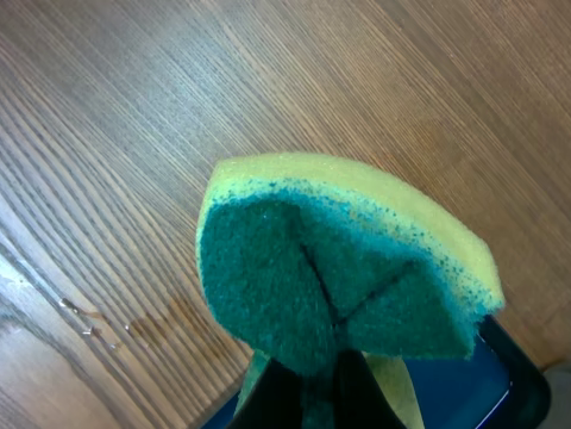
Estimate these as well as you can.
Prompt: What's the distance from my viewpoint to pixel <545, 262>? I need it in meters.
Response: The depth of pixel <545, 262> is 0.319 meters.

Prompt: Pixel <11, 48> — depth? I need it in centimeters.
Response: Pixel <11, 48> appears at a camera distance of 28.1 centimeters.

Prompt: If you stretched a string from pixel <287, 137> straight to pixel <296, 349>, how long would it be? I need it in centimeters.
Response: The 3D distance between pixel <287, 137> and pixel <296, 349> comes to 23.9 centimeters.

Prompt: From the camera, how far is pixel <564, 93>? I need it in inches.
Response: Relative to the camera, pixel <564, 93> sits at a depth of 12.7 inches.

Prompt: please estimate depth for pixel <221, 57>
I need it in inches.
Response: Pixel <221, 57> has a depth from the camera of 11.6 inches.

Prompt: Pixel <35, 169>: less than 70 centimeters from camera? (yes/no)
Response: yes

